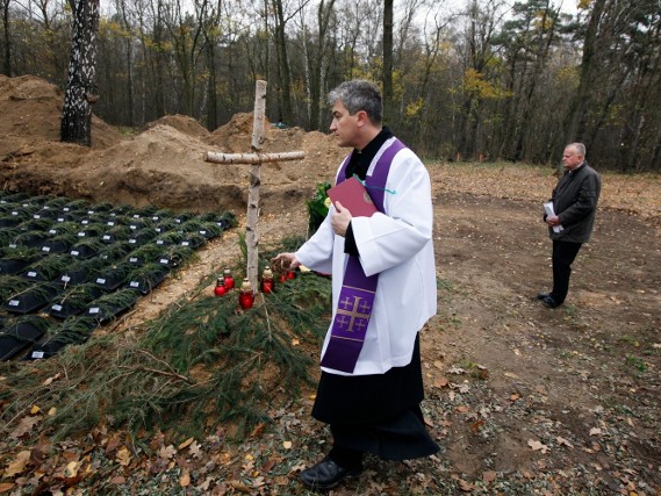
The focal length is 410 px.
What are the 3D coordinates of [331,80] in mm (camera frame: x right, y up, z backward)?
(68, 13031, -31963)

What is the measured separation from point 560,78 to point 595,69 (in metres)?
10.7

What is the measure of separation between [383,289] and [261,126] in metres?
1.92

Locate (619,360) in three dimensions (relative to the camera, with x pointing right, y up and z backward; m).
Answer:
(2.78, -1.08, -4.01)

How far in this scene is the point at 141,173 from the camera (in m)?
9.63

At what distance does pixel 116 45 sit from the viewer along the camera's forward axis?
30.9m

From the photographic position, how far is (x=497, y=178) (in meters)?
16.5

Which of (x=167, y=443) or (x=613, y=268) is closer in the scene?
(x=167, y=443)

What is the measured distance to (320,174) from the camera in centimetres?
1123

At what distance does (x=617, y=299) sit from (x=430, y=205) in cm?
484

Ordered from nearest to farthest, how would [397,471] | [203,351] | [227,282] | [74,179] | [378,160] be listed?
[378,160] < [397,471] < [203,351] < [227,282] < [74,179]

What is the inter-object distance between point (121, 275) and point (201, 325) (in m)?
2.90

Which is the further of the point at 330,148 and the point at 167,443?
the point at 330,148

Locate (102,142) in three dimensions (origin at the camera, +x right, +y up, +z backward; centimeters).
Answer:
(-730, 339, -1297)

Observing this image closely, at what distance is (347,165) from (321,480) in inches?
71.7

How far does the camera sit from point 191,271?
630 centimetres

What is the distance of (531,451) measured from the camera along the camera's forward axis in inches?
111

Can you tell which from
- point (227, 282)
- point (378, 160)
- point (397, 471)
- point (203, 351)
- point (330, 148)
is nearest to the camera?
point (378, 160)

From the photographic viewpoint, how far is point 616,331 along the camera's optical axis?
4587 millimetres

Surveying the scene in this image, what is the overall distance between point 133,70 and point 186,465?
3682 cm

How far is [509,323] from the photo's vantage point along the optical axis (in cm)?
470

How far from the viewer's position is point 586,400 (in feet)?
11.2

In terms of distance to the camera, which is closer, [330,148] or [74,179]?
[74,179]
